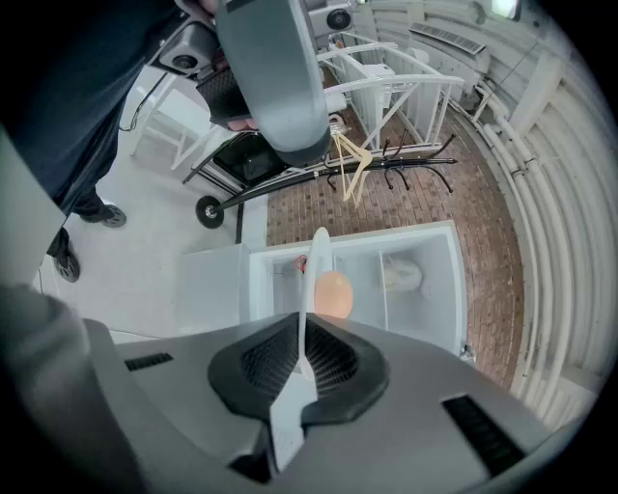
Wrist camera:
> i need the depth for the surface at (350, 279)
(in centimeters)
Approx. 87.2cm
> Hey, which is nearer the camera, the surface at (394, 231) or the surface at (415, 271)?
The surface at (394, 231)
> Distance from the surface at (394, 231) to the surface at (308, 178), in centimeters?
Approx. 58.7cm
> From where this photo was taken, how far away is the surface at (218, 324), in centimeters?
Approx. 53.1cm
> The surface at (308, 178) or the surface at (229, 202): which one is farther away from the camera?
The surface at (229, 202)
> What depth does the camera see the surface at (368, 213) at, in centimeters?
Approx. 106.3cm
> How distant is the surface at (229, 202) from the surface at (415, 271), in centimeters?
Approx. 125.4cm
